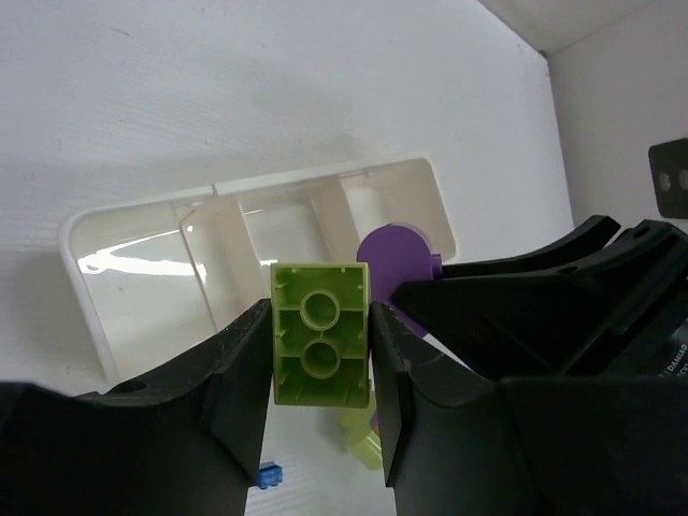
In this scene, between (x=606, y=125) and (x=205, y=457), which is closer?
(x=205, y=457)

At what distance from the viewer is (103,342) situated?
18.2 centimetres

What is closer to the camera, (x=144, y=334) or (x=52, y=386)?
(x=52, y=386)

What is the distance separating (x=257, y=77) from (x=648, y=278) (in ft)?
0.941

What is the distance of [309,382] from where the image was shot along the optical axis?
137 millimetres

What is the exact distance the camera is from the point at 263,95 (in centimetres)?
32.3

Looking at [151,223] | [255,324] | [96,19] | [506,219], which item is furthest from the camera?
[506,219]

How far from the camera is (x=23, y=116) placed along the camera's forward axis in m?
0.218

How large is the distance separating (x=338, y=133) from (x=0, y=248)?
0.256 m

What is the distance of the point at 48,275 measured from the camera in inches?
8.44

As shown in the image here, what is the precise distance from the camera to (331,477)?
12.10 inches

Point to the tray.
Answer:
(86, 280)

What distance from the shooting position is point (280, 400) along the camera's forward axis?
0.136m

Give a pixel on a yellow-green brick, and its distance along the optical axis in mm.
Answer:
(317, 323), 134 mm

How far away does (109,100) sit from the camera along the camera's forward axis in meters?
0.248

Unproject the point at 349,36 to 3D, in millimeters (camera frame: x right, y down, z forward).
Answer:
(3, -219, 402)

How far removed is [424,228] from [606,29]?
645 mm

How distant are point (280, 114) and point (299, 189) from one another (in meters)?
0.086

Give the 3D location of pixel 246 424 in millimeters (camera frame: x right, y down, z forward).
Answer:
(-23, 37, 96)
